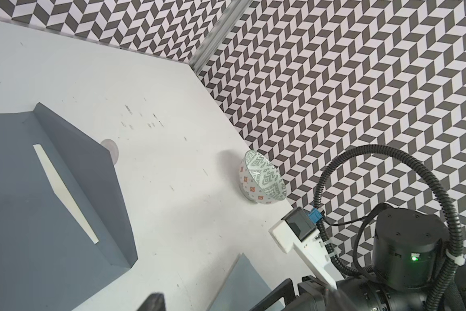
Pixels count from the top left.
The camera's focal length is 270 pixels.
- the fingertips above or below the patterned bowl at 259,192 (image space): below
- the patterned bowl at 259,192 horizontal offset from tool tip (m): 0.052 to the right
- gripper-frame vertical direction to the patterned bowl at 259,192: down
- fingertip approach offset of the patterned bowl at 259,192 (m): 0.357
